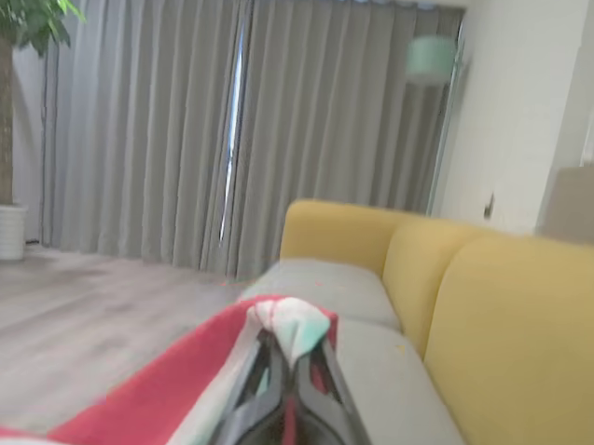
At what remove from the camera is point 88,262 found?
3.263 meters

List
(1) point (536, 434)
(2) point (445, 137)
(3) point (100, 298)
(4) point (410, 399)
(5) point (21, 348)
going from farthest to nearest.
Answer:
(2) point (445, 137) > (3) point (100, 298) > (5) point (21, 348) > (4) point (410, 399) > (1) point (536, 434)

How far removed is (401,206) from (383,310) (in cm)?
197.9

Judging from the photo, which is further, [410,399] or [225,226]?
[225,226]

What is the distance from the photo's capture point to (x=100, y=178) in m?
3.622

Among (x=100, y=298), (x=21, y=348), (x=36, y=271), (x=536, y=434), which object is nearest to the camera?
(x=536, y=434)

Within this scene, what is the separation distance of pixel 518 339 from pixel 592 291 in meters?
0.157

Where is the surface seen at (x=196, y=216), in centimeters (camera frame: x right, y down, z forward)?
(-77.5, -4.2, 357.1)

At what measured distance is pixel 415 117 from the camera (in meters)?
3.420

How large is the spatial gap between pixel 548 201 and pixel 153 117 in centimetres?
288.3

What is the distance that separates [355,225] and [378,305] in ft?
3.230

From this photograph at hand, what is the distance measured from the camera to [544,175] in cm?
152.8

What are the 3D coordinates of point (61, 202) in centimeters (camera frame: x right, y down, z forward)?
(-185.8, -15.6, 363.5)

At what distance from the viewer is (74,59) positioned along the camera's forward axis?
141.16 inches

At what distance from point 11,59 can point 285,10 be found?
1.811 m

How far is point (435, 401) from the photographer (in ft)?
2.747

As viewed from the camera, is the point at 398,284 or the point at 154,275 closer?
the point at 398,284

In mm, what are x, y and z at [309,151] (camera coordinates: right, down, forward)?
(85, -507, 3484)

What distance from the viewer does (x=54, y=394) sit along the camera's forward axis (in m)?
1.315

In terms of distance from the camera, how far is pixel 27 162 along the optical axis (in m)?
3.420

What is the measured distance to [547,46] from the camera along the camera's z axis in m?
1.733

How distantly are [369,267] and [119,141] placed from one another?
2209 mm

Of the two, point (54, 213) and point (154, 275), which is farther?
point (54, 213)
